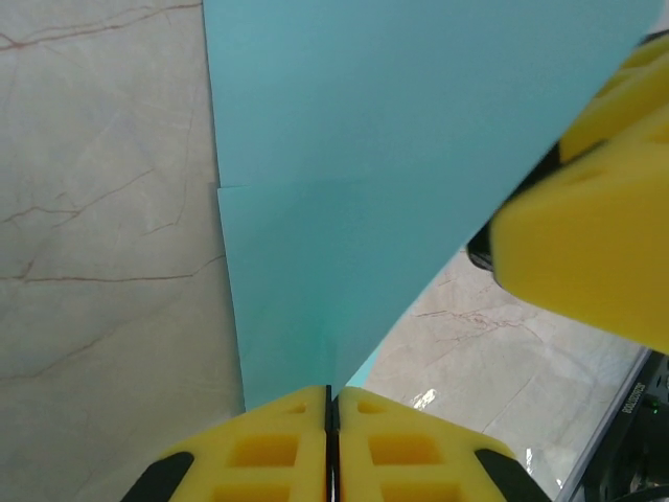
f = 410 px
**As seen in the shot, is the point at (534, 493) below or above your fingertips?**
Below.

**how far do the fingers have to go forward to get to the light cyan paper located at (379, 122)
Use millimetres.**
43 mm.

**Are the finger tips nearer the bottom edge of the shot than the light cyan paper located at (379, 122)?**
Yes.

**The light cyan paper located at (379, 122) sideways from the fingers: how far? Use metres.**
0.013 m to the right.

